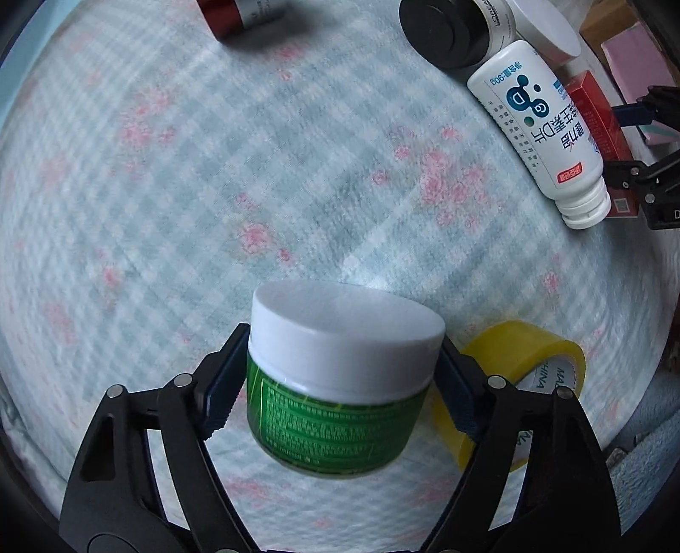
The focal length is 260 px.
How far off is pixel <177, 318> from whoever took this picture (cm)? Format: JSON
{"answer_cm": 11.9}

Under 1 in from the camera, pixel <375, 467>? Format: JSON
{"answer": false}

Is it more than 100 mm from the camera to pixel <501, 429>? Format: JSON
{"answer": false}

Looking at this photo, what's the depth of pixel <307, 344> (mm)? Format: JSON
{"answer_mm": 68}

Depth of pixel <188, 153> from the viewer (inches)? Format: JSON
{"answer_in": 4.3}

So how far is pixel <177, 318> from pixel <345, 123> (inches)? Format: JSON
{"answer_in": 5.2}

